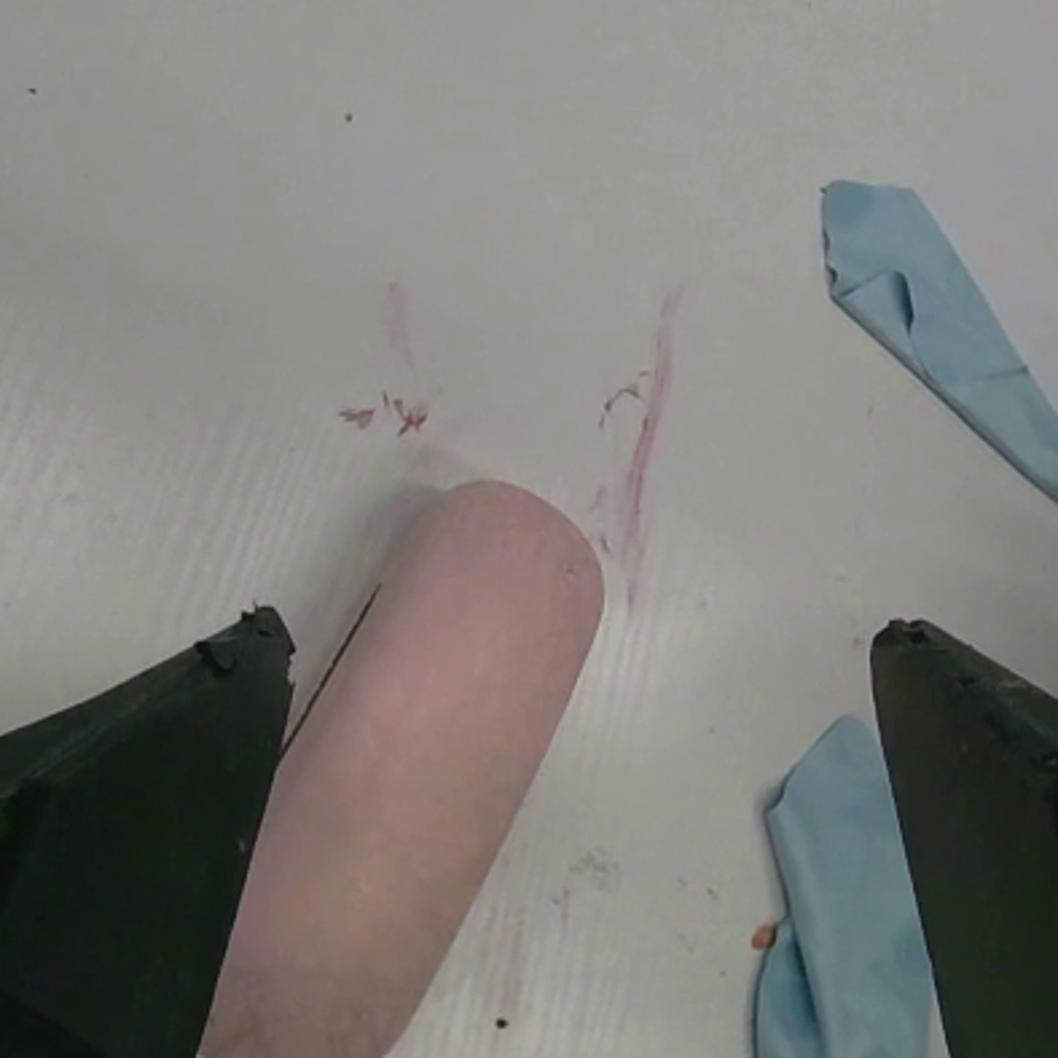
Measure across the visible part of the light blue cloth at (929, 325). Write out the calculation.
Physical size ≈ 16.1 cm
Endpoints: (832, 183), (1045, 493)
Apparent size = √((1045 − 832)² + (493 − 183)²) = 376 px
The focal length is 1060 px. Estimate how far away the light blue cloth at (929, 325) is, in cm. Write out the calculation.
Distance from the camera = focal length × physical size ÷ apparent size = 1060 × 16.1 ÷ 376 = 45.4 cm
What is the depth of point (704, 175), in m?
0.371
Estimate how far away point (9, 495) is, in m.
0.251
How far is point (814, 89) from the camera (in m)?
0.404
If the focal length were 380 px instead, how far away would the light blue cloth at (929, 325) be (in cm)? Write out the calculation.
Distance from the camera = focal length × physical size ÷ apparent size = 380 × 16.1 ÷ 376 = 16.3 cm
